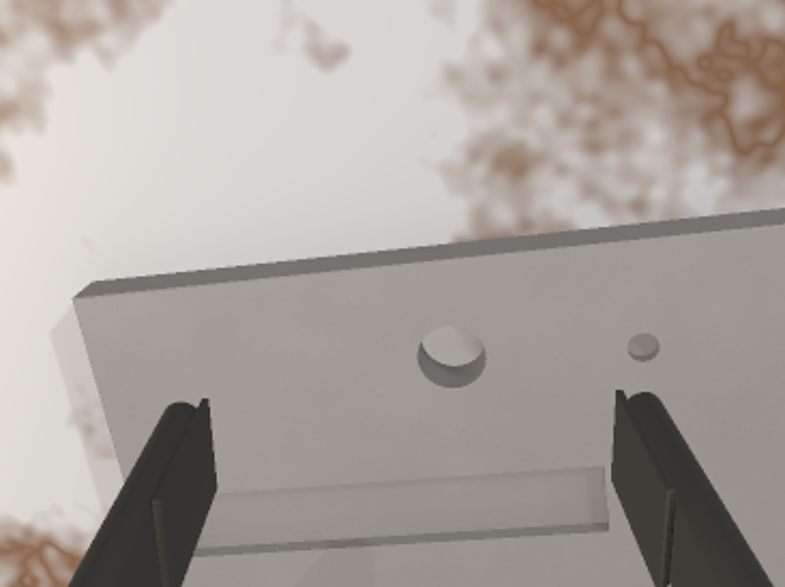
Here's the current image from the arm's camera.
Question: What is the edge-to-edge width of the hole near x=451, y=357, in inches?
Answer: 0.7

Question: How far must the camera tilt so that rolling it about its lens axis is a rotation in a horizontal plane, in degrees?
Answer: 23

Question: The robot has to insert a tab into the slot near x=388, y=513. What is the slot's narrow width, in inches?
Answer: 0.9

